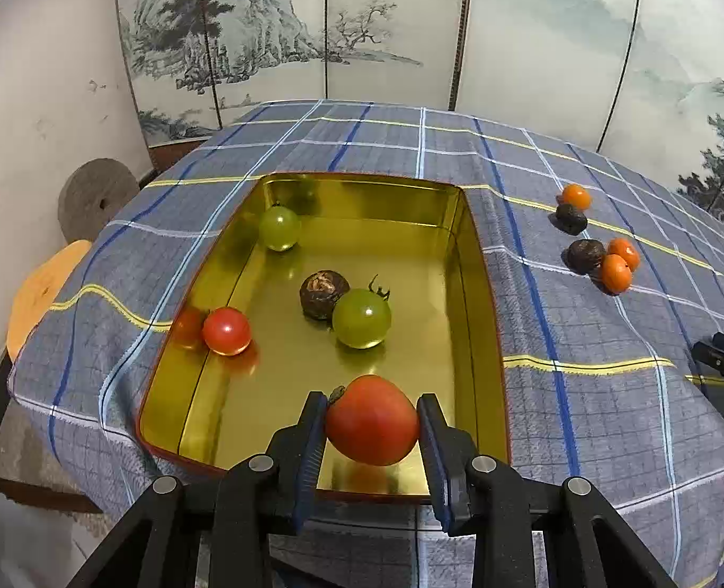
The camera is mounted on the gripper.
larger camera distance the point at (361, 500) or the point at (320, 139): the point at (320, 139)
larger camera distance the point at (424, 424) or the point at (346, 529): the point at (346, 529)
larger camera distance the point at (162, 161) or the point at (414, 503): the point at (162, 161)
the point at (596, 281) range from camera: 25.6 cm
measured distance the point at (162, 161) to the point at (596, 281): 186.8 cm
d(the point at (320, 139), the point at (414, 503)): 45.8 cm
